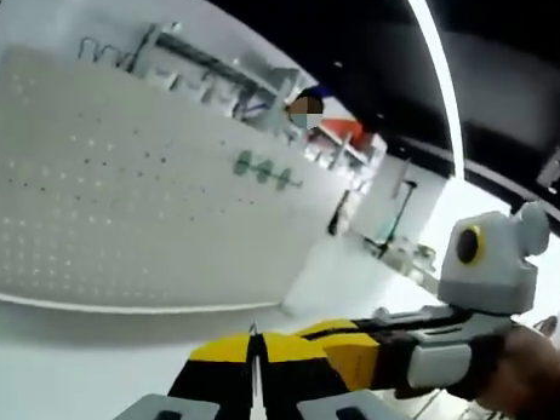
Q1. How far back from the lens is the white perforated mounting plate located at (127,207)? Measure in cm.
A1. ~31.2 cm.

Q2. When you look at this picture and think about how far things are from the camera, which would you say is nearer, the spot at pixel (302,311) or the white rack located at (212,68)?
A2. The spot at pixel (302,311).

Q3. Less than 22 cm from the camera: is that where the spot at pixel (81,255) is?
A3. No.

Q4. Work out how far the spot at pixel (133,104) is from the camera's viewpoint. Measure in cm.
A4. ~26.1 cm.

Q5. In terms of depth, which comes first from the camera: the spot at pixel (118,40) or the spot at pixel (466,247)?
A5. The spot at pixel (466,247).

Q6. How far off is the spot at pixel (107,110) from whoever took this picture? Measure in cm.
A6. ~24.2 cm.

Q7. how far the white perforated mounting plate located at (127,207) from the white rack located at (212,68)
Measure in cm.
A7. ~266.1 cm.

